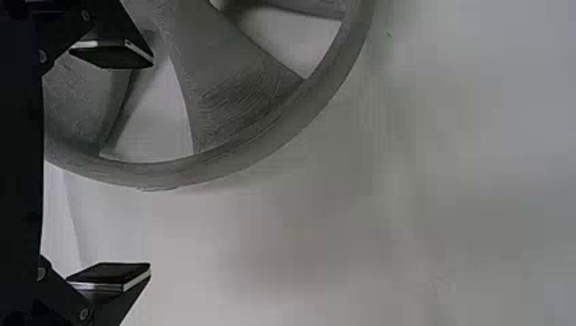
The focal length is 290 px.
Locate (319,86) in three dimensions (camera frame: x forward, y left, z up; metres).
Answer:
(0.167, -0.017, 0.045)

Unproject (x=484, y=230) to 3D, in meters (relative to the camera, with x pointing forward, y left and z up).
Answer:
(0.188, -0.126, -0.042)

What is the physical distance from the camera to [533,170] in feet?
0.611

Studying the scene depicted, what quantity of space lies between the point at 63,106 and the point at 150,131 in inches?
2.32

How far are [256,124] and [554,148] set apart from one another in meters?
0.190

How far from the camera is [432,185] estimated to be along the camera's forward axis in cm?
19.4

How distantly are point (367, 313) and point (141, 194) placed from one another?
0.606ft

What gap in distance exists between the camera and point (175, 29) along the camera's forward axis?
20.5 cm

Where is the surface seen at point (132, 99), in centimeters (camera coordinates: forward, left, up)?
(23.0, 12.4, 5.2)

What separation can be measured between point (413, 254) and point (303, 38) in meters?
0.170

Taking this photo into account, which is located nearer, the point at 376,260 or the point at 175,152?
the point at 376,260

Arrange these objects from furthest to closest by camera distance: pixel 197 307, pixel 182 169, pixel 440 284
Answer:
pixel 197 307, pixel 440 284, pixel 182 169

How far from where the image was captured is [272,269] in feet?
0.676

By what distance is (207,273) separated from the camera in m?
0.213

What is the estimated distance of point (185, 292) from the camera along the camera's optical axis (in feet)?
0.703

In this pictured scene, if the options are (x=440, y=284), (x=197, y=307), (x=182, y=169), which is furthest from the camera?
(x=197, y=307)

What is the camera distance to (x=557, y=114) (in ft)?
0.611

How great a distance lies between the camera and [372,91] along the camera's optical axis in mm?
204

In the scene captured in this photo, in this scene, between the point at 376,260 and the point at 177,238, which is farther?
the point at 177,238

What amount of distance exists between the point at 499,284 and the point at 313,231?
122 mm

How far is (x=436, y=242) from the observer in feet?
0.628

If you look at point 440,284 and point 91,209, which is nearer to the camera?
point 440,284

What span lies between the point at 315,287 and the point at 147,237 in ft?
0.430
